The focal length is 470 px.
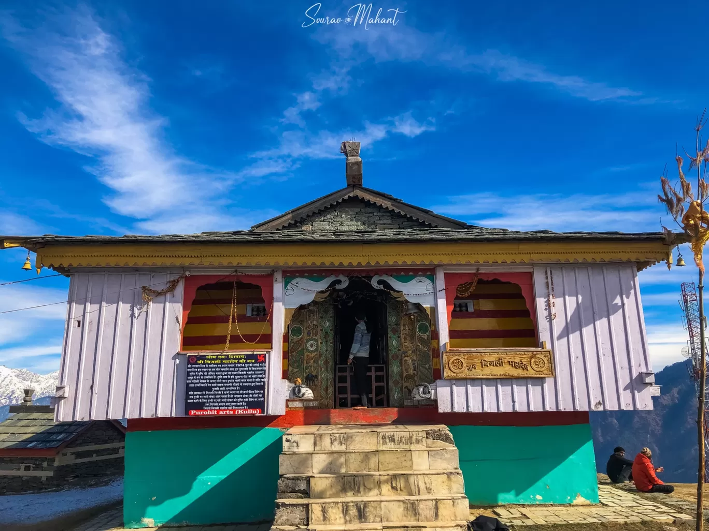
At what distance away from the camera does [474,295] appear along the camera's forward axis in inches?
400

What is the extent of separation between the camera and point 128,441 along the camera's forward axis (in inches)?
348

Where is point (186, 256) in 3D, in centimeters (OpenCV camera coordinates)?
(-304, -16, 861)

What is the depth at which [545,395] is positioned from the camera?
27.5 feet

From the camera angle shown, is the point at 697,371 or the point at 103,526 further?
the point at 697,371

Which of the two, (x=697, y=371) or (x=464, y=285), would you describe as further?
(x=697, y=371)

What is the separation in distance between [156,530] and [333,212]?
8926mm

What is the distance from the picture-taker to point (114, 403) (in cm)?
823

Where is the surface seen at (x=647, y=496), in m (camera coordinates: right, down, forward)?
(5.91, 4.67, 9.59)

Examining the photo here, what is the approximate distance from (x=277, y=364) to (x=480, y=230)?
518 centimetres

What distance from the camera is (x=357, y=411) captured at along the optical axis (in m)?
8.86

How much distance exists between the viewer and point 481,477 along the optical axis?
8.80 metres

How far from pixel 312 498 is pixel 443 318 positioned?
388 centimetres

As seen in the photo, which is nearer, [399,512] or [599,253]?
[399,512]

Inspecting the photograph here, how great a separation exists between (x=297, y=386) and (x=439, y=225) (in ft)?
21.9

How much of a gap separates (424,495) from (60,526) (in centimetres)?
849

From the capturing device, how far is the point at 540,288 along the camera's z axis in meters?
8.83

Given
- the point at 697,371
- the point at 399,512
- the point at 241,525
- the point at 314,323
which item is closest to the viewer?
the point at 399,512

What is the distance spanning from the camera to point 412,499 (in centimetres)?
623

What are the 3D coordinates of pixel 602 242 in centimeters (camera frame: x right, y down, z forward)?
(450, -42, 862)

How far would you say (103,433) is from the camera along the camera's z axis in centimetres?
1670

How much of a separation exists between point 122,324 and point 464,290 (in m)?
6.55

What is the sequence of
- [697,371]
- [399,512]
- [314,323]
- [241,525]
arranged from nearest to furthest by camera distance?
[399,512] < [241,525] < [314,323] < [697,371]
